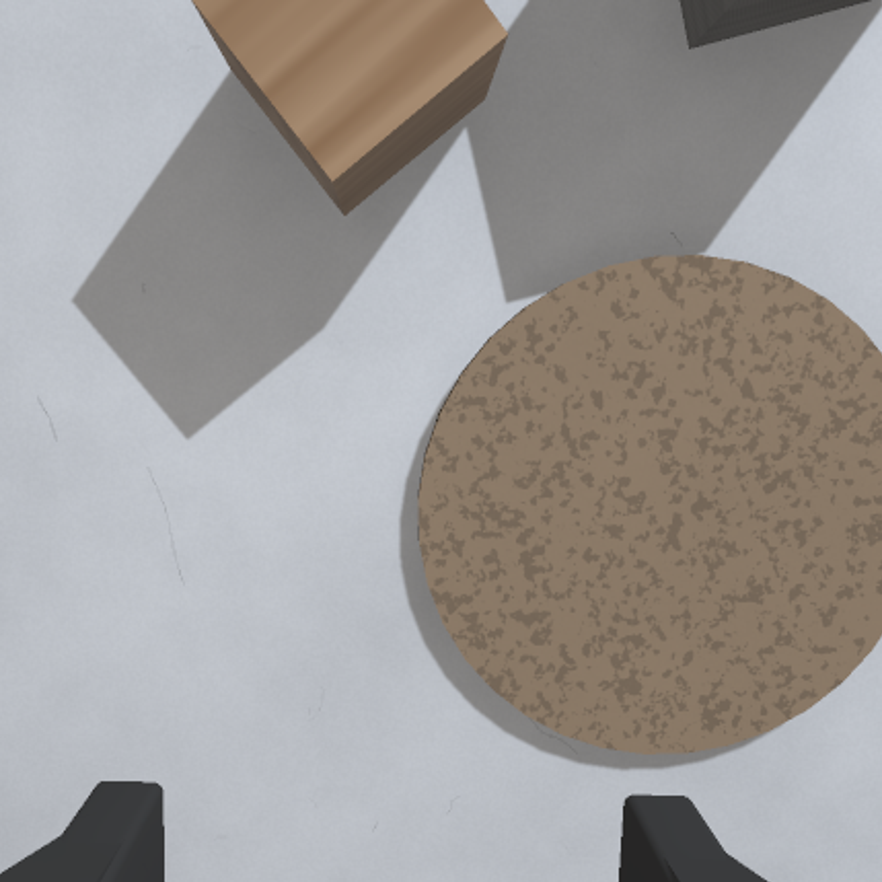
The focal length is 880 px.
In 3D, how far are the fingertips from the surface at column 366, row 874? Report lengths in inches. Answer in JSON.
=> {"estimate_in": 2.7}
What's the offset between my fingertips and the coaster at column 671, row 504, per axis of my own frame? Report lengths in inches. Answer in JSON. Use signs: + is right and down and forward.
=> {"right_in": 2.1, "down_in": -1.6, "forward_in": 2.1}
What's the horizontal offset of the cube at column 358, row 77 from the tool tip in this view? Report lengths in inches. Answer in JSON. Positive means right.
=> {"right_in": -0.2}
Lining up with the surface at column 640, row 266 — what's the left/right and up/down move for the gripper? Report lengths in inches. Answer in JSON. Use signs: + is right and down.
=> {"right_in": 1.8, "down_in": -3.4}
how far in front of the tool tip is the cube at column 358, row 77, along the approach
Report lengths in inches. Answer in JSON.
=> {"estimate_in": 0.9}
